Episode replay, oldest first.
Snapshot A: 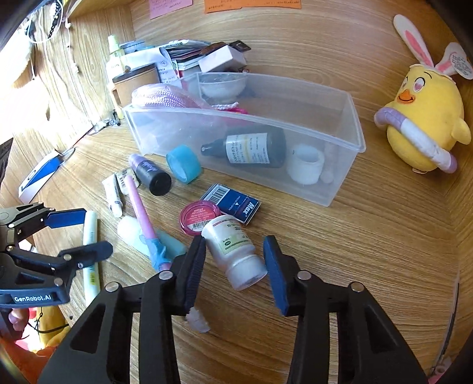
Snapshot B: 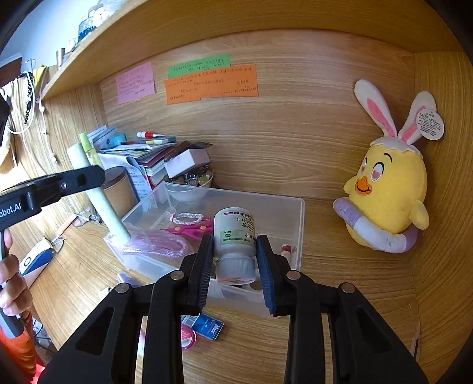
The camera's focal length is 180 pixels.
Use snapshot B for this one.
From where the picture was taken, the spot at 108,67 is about 26cm away.
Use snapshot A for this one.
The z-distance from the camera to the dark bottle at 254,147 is 15cm.
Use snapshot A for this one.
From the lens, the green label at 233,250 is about 11cm away.
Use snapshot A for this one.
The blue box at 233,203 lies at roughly 16cm from the camera.
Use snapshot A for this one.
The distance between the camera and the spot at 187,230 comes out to 14cm.
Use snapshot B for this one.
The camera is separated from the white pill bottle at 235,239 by 11cm.
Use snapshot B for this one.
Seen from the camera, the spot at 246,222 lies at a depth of 12cm.
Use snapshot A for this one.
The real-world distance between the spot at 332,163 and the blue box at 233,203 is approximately 9cm.
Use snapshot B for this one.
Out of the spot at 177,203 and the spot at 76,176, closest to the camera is the spot at 76,176.
